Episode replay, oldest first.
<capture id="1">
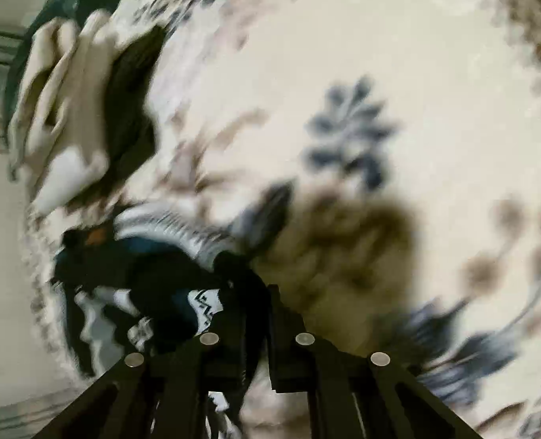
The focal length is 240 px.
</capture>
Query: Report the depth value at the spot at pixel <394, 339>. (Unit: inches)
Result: 4.2 inches
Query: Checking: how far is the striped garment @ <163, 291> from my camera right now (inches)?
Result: 6.2 inches
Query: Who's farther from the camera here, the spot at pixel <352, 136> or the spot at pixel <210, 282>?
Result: the spot at pixel <210, 282>
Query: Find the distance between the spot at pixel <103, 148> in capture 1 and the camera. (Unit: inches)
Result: 8.2 inches
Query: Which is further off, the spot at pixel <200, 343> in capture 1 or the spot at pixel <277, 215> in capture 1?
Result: the spot at pixel <277, 215> in capture 1
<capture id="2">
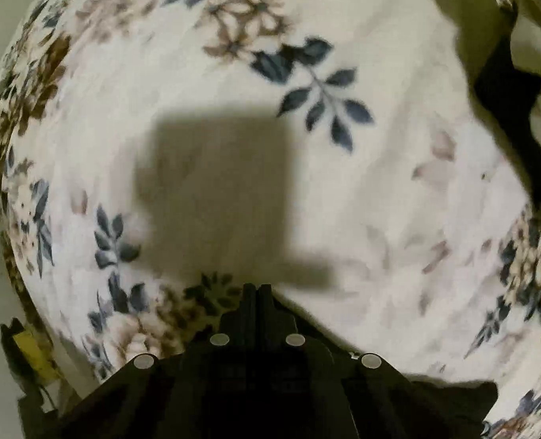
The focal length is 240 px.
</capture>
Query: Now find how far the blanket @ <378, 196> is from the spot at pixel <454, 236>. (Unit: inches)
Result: 2.1 inches
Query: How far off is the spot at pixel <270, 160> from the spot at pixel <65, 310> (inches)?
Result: 9.9 inches
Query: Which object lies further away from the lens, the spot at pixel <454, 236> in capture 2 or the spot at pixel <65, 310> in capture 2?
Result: the spot at pixel <65, 310> in capture 2
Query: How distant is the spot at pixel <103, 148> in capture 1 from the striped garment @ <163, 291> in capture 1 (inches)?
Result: 6.8 inches
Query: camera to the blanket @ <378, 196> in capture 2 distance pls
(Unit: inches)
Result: 4.6 inches
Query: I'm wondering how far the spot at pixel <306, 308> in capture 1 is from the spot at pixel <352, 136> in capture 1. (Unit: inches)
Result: 3.9 inches
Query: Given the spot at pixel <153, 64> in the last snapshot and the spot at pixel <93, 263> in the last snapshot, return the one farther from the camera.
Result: the spot at pixel <93, 263> in the last snapshot
